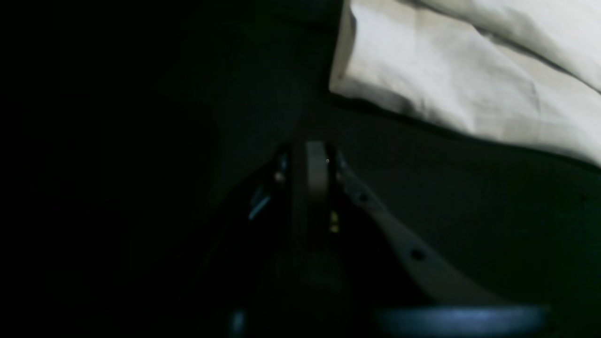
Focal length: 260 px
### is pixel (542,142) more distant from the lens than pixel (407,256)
yep

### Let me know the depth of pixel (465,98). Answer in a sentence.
It's 7.3 inches away.

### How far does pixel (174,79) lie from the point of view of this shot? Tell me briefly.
Somewhere near 6.9 inches.

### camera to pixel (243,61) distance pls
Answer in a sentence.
It's about 7.1 inches away.

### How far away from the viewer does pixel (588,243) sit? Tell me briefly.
Maybe 7.1 inches.

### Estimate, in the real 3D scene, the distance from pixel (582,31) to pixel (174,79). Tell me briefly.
Close to 12.6 inches.

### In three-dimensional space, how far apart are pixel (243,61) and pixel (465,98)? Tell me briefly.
Just about 6.4 inches.

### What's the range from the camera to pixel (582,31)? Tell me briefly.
7.9 inches.

